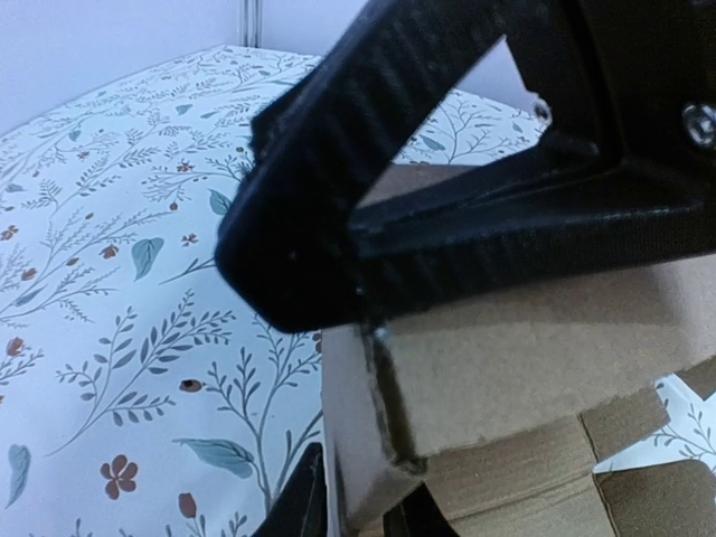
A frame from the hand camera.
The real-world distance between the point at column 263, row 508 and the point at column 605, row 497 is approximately 14 cm.
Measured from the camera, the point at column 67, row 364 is 14 cm away.
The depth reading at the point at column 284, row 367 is 15 cm.
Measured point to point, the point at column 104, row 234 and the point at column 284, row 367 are 15 cm apart.
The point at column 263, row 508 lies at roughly 11 cm from the camera.
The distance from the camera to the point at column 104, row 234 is 20 cm.
